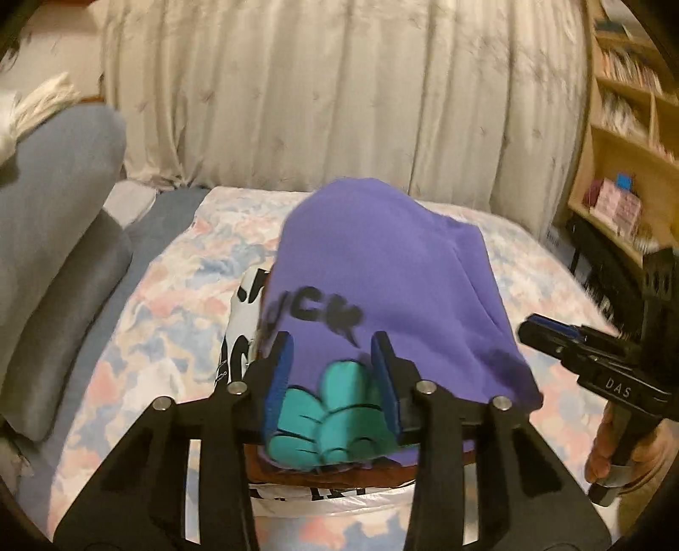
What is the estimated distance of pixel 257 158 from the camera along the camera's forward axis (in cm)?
107.9

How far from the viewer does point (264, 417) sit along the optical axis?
71 millimetres

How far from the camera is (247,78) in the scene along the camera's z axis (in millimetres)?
856

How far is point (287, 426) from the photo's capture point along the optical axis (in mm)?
108

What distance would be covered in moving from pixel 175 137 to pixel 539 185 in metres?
1.846

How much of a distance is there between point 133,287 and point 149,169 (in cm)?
84.6

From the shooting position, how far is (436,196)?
1225 millimetres

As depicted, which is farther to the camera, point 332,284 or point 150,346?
point 150,346

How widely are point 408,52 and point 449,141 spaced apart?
46.5cm

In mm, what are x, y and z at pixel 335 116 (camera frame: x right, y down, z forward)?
(9, -636, 990)

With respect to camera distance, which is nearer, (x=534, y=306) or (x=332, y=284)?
(x=332, y=284)

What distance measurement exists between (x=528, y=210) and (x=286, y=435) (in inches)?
59.95

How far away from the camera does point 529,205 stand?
43.11 inches

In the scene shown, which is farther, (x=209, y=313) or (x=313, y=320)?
(x=209, y=313)

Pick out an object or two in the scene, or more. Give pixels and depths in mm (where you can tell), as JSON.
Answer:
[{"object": "shirt", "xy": [382, 271]}, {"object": "bed", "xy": [140, 331], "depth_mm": 410}, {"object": "curtain", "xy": [340, 85], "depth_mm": 906}]

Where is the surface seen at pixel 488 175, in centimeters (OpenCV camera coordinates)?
(81.3, -47.3, 115.1)

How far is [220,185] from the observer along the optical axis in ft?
3.726

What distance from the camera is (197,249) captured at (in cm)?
64.3
